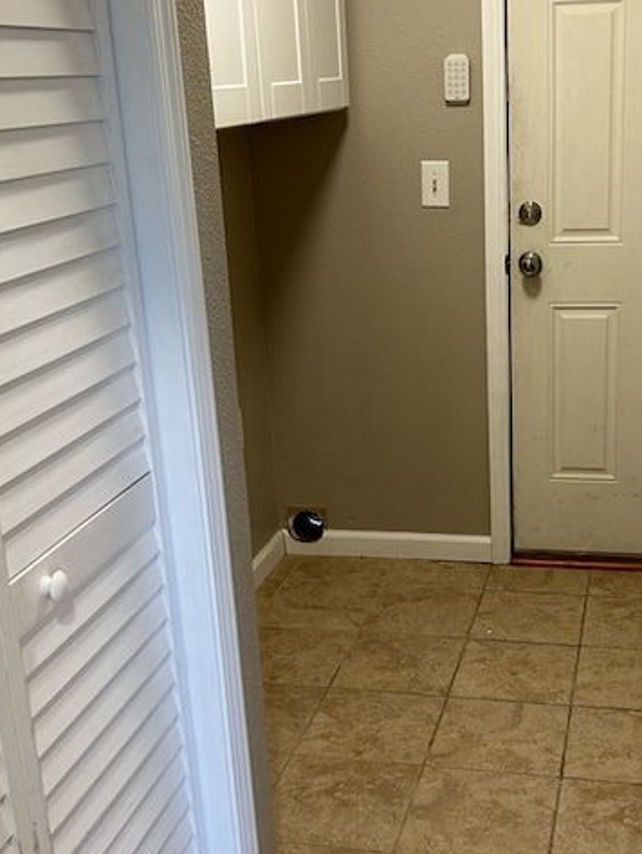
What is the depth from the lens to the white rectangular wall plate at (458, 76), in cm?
305.3
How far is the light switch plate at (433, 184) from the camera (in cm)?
316.6
